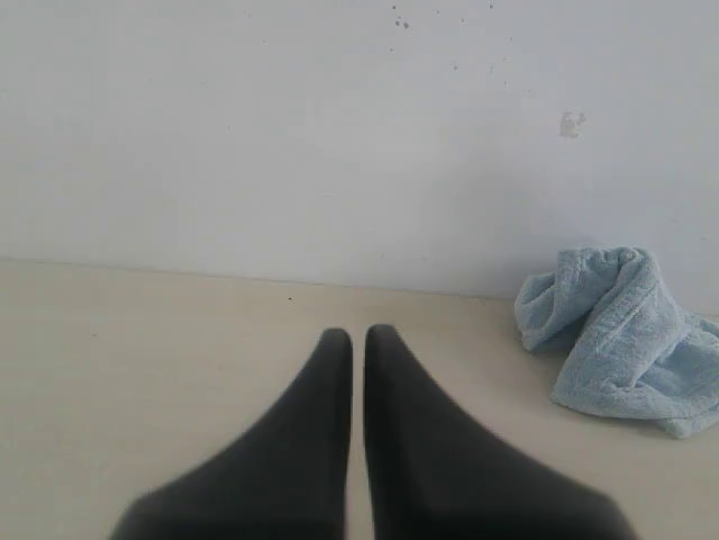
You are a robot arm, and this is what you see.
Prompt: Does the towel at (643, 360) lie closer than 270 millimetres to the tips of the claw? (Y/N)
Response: N

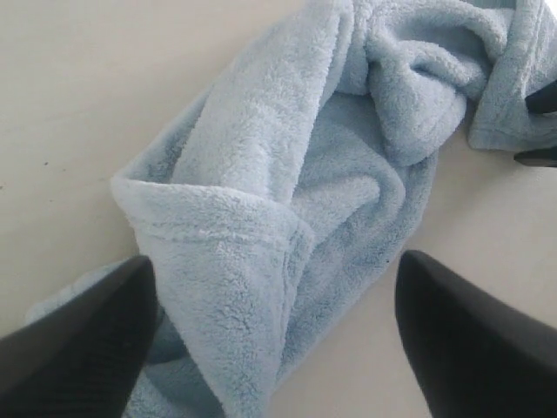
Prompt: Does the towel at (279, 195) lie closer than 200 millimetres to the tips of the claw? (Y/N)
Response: Y

